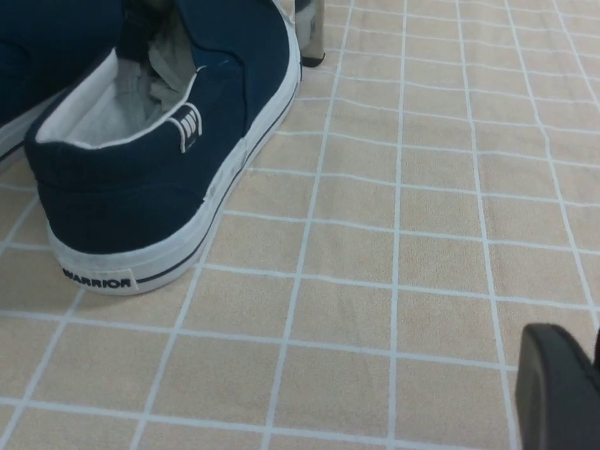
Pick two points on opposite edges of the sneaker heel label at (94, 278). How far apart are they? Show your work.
Actual span ≈ 2.9 cm
Edge pixels: (68, 278), (134, 279)
Apparent span = √((134 - 68)² + (279 - 278)²) = 66 px
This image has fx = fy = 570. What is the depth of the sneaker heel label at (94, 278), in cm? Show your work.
Depth = focal length · actual span / apparent span = 570 · 2.9 / 66 = 25.0 cm
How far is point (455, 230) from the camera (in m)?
0.307
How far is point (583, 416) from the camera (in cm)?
8.4
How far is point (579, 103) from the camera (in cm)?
41.1
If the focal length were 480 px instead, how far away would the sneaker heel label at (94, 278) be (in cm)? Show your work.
Depth = focal length · actual span / apparent span = 480 · 2.9 / 66 = 21.1 cm
